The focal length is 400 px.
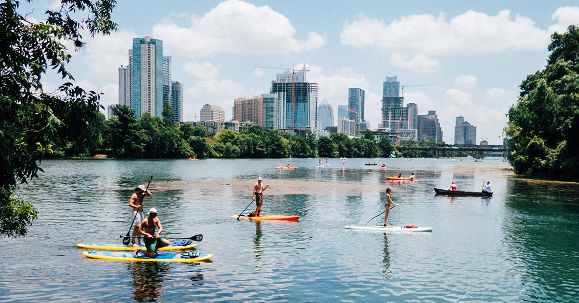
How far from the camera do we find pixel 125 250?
59.8ft

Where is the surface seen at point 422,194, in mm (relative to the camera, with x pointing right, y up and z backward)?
(15905, -5167, -47344)

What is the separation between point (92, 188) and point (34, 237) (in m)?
25.9

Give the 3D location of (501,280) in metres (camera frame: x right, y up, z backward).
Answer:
(8.58, -5.22, -16.02)

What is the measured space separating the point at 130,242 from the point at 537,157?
74.7 m

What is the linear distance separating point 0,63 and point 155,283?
9.07 m

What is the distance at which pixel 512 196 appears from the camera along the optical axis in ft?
150

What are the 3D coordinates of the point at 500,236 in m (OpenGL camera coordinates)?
(12.90, -5.22, -24.23)

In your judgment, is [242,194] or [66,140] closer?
[66,140]

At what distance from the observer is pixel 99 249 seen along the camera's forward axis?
18.5 meters

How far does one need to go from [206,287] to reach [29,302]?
557cm

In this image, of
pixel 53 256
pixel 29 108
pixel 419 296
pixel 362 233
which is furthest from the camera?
pixel 362 233

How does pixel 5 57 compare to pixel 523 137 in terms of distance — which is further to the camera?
pixel 523 137

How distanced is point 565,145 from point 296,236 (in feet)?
188

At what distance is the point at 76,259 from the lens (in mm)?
17328

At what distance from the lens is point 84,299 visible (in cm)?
1301

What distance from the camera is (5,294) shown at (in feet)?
43.2

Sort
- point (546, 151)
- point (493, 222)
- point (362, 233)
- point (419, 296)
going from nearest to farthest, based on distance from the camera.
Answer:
1. point (419, 296)
2. point (362, 233)
3. point (493, 222)
4. point (546, 151)

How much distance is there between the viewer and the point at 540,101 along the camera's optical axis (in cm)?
6556

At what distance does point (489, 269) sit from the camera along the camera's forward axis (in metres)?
17.5

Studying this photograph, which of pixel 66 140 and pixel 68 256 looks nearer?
pixel 66 140

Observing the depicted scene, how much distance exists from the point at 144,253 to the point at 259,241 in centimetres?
628

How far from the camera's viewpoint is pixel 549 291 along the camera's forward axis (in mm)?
14914
